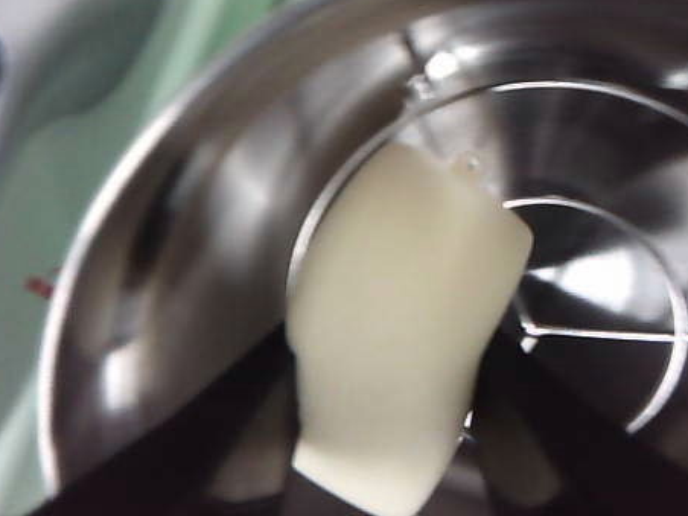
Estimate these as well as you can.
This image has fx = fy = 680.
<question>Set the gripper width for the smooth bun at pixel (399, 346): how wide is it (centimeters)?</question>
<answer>3.0 centimeters</answer>
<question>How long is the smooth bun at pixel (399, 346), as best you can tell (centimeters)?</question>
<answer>5.3 centimeters</answer>
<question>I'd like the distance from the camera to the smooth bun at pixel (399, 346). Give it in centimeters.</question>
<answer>10.0 centimeters</answer>
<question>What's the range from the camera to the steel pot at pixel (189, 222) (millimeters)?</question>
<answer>125 millimeters</answer>
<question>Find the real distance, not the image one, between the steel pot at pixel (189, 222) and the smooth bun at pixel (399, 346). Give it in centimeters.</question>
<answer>4.8 centimeters</answer>
